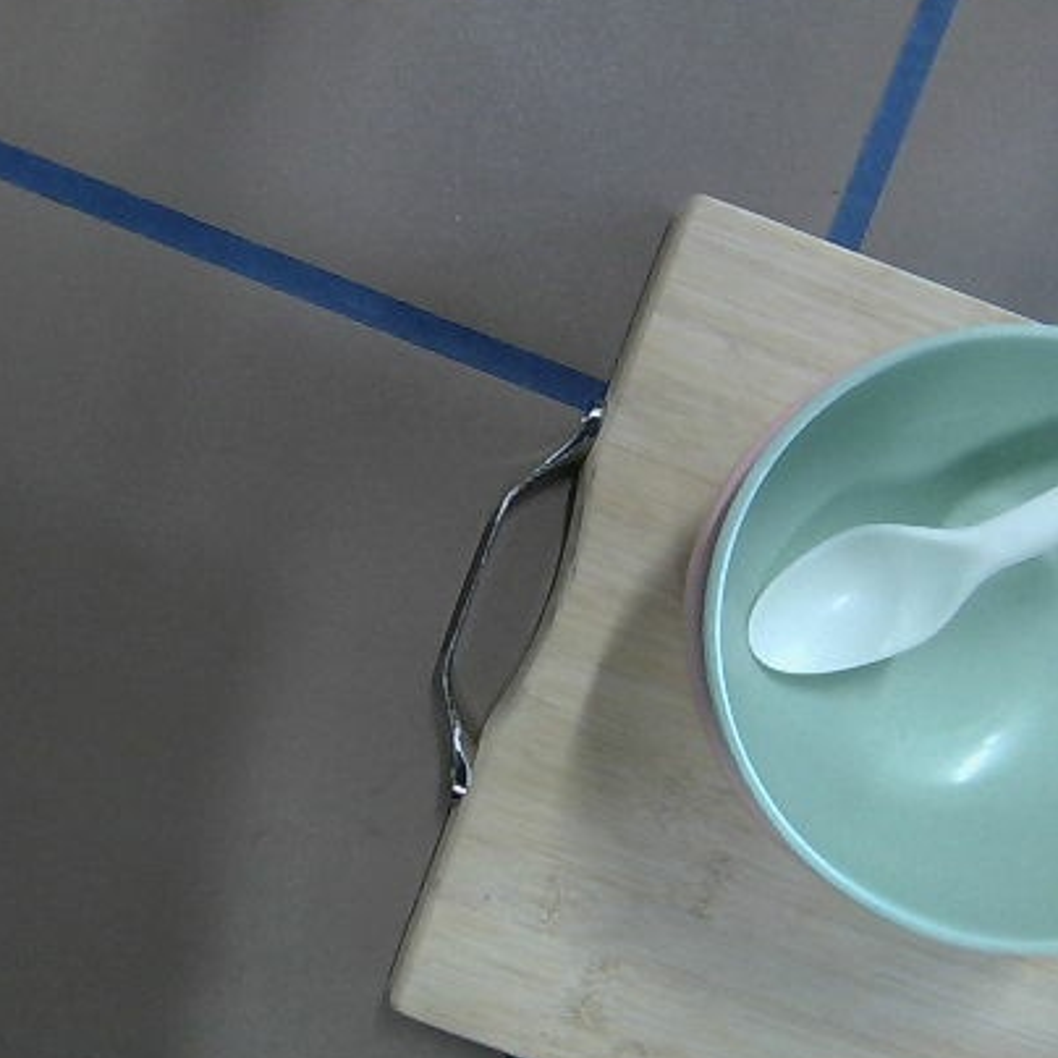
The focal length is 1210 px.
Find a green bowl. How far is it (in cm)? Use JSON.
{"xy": [1012, 784], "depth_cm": 30.2}
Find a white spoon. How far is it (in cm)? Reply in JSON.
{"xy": [873, 593], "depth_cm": 29.8}
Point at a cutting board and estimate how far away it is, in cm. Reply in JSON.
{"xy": [616, 928], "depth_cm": 33.2}
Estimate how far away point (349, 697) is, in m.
0.34
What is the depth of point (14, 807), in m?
0.34
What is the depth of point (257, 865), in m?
0.34
